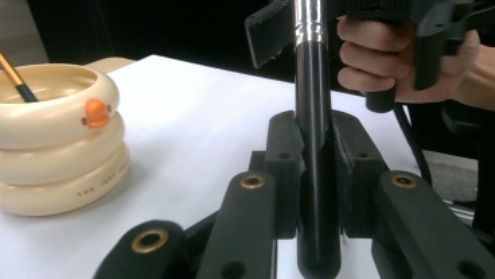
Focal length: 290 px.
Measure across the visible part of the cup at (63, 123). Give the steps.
True span ≈ 12.5 cm
Opposite edges: (63, 64), (63, 210)
Apparent span = 210 - 64 = 146 px
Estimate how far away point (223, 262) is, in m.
0.048
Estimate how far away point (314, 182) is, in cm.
8.3
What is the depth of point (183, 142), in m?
0.345
